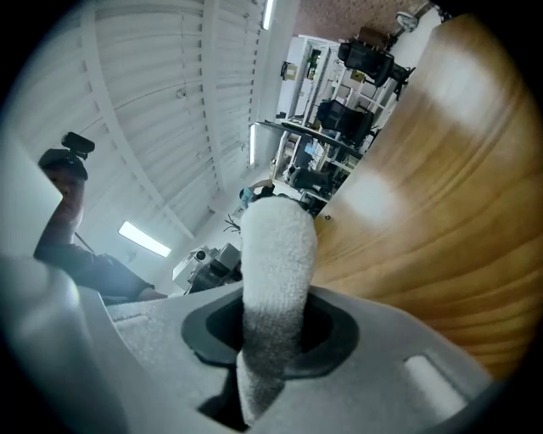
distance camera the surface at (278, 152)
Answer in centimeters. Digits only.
342.0
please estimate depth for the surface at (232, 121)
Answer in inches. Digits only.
100.0
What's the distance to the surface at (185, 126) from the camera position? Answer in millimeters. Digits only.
1594
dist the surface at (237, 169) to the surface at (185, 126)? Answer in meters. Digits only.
2.385
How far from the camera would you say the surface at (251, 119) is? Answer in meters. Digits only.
3.025
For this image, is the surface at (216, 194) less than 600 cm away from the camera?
yep
